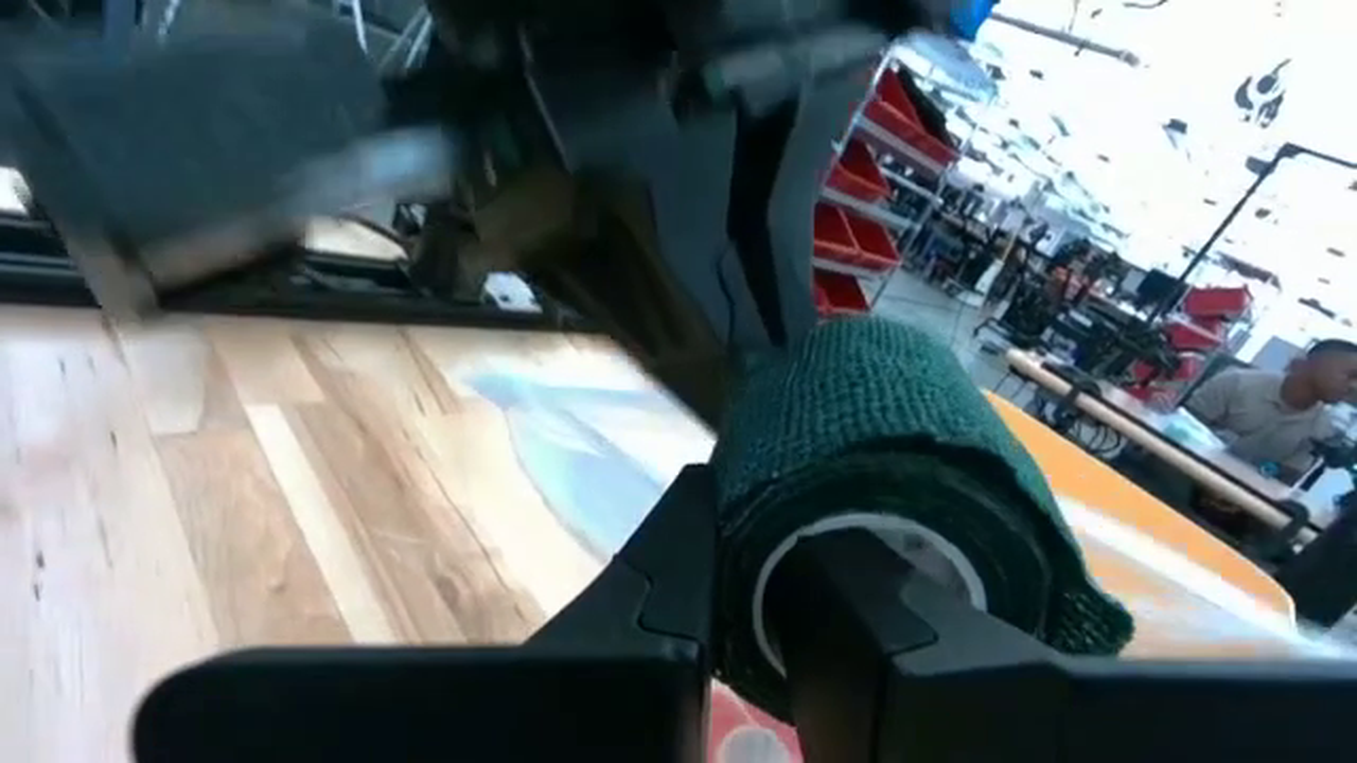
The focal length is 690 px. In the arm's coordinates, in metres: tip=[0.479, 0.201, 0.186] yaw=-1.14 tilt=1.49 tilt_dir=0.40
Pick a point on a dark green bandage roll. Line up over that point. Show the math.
Dark green bandage roll: at (891, 477)
Going straight down, the gripper lands at: (748, 503)
Offset right in the image ≈ 0.009 m
Offset up in the image ≈ -0.018 m (measured parallel to the ground, though from here the point appears above the landing spot)
Image right, in the arm's axes = (cos(yaw), sin(yaw)) = (cos(-1.14), sin(-1.14)) = (0.418, -0.909)
Image up, in the arm's axes = (-sin(yaw), cos(yaw)) = (0.909, 0.418)
Move = offset right · image right + offset up · image up = 0.009 · (0.418, -0.909) + (-0.018) · (0.909, 0.418) = (-0.013, -0.016) m
New position = tip + move = (0.479, 0.201) + (-0.013, -0.016) = (0.466, 0.185) m
Length of the move = √((-0.013)² + (-0.016)²) = 0.021 m
Lined up before moving (within 0.02 m)? 0.021 ≥ 0.02, so no
